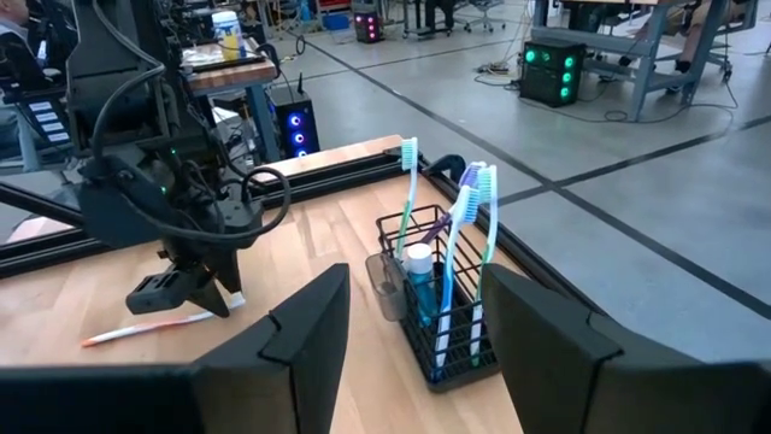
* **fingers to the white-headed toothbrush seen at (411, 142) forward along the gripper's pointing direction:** 29.5 cm
